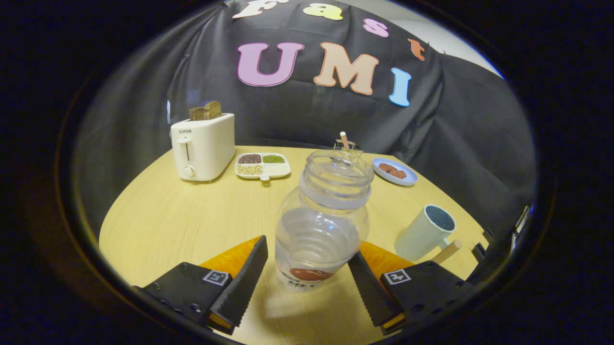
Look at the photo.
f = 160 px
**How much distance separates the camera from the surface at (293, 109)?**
66.5 cm

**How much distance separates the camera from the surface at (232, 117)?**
37.9 cm

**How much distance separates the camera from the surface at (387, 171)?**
55.0 cm

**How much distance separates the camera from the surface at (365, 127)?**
79.4 cm

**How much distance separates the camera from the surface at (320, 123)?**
73.0 cm

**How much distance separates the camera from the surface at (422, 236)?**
18.3 cm

